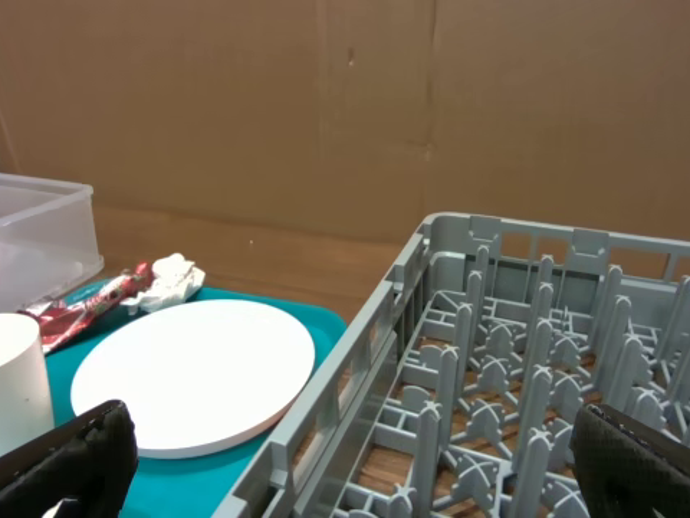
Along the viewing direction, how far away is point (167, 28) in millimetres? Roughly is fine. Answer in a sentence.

The distance between the lens and point (167, 28) is 661 mm.

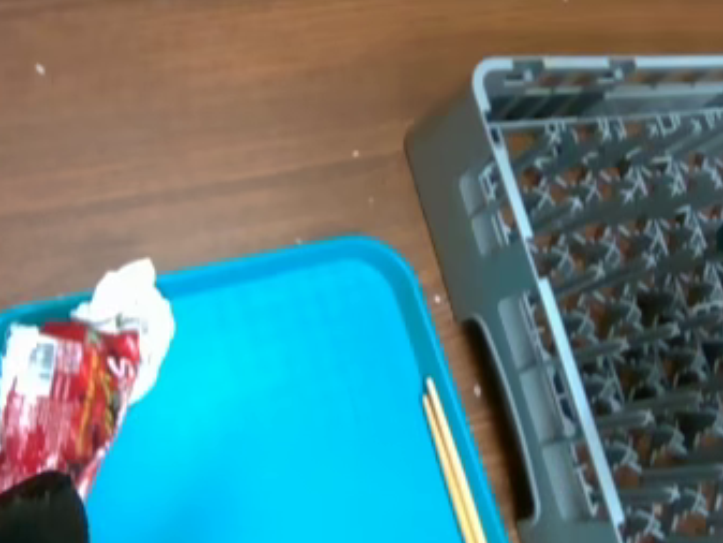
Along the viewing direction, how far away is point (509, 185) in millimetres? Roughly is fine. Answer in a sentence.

The distance between the lens and point (509, 185) is 470 mm.

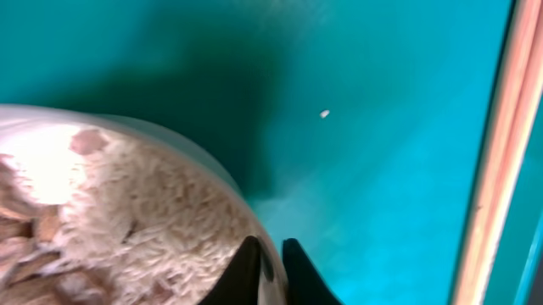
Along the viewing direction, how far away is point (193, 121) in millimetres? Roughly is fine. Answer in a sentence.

The distance between the lens and point (193, 121) is 100 mm.

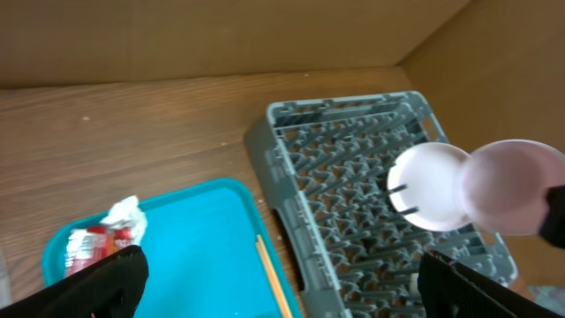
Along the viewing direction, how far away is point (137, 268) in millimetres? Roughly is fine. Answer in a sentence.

The distance between the lens and point (137, 268) is 90 mm.

